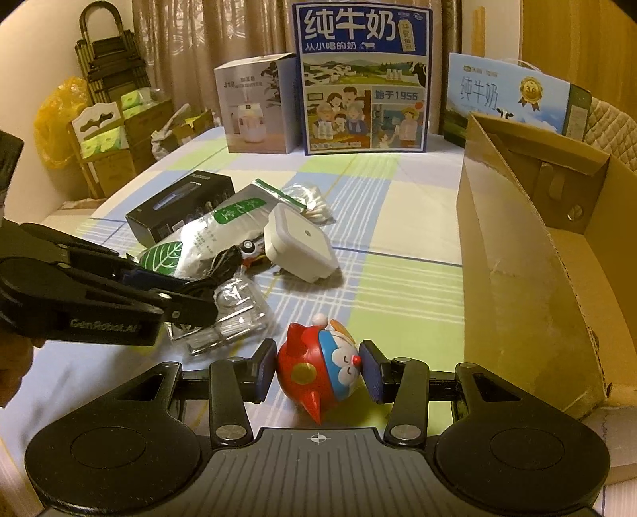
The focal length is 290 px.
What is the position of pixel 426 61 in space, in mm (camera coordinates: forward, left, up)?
(379, -181, 356)

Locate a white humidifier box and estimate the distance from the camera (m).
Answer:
(257, 109), 0.464 m

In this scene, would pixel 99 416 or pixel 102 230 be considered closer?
pixel 99 416

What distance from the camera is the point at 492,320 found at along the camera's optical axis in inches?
5.68

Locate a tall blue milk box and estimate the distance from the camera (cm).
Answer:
[364, 80], 40.6 cm

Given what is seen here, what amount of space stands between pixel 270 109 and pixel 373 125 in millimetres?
181

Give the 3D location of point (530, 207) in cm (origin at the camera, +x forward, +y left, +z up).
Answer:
(10.3, -9.2, 2.9)

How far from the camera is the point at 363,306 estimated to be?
0.243 m

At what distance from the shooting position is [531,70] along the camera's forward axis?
11.68 inches

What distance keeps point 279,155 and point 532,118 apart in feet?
1.494

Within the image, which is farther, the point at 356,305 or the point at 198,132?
the point at 198,132

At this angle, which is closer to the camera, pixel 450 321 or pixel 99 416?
pixel 99 416

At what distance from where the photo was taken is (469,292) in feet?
0.717

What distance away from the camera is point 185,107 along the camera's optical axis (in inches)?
41.81

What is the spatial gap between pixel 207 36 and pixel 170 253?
1.659 meters

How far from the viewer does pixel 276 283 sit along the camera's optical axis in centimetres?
27.0

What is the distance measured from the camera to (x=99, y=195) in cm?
112.4

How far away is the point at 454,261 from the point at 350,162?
0.269 metres

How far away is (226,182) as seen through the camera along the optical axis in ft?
1.153
